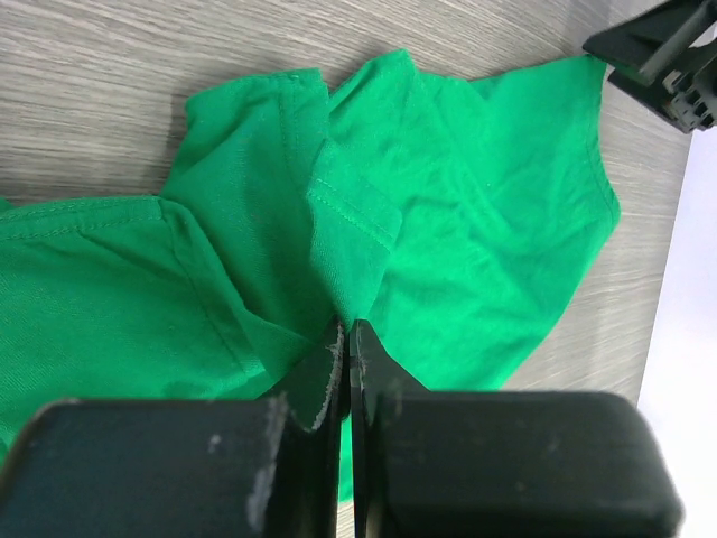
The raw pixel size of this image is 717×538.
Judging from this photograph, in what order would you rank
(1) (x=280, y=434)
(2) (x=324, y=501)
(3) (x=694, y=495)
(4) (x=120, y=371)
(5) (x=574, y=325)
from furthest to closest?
(3) (x=694, y=495), (5) (x=574, y=325), (4) (x=120, y=371), (2) (x=324, y=501), (1) (x=280, y=434)

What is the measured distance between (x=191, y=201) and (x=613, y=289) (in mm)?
511

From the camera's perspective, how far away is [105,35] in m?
0.165

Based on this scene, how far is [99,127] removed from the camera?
168 mm

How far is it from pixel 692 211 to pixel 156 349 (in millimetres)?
723

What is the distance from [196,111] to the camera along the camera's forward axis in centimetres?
18.1

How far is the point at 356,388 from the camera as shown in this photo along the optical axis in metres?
0.089

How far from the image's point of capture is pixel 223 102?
0.184 meters

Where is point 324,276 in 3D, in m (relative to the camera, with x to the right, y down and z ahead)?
(-0.012, 0.002, 0.148)

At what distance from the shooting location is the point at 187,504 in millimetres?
29

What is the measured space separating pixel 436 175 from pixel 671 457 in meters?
0.702

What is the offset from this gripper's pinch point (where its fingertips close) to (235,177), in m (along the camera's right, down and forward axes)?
(-0.047, -0.057, 0.030)

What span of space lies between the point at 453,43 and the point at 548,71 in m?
0.111

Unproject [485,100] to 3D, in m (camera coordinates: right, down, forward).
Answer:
(0.088, -0.119, 0.304)

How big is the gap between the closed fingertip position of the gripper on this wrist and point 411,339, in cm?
14.6

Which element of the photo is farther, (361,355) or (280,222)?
(280,222)

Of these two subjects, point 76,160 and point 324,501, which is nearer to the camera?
point 324,501

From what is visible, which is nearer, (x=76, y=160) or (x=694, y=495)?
(x=76, y=160)

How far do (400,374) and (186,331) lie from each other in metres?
0.124

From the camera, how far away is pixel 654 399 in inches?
27.21

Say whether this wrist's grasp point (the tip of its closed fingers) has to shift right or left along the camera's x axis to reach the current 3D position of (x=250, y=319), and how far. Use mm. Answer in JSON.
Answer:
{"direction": "left", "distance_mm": 39}

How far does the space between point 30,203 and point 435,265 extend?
0.715 feet

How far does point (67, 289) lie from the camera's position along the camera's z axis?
0.527 ft

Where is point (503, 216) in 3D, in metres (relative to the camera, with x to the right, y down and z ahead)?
(0.111, -0.042, 0.340)

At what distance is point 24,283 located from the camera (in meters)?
0.153

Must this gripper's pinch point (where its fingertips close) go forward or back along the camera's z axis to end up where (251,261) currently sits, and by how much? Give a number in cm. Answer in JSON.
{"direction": "forward", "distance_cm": 3.1}

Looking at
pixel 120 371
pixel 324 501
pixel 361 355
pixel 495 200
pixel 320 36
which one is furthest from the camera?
pixel 495 200
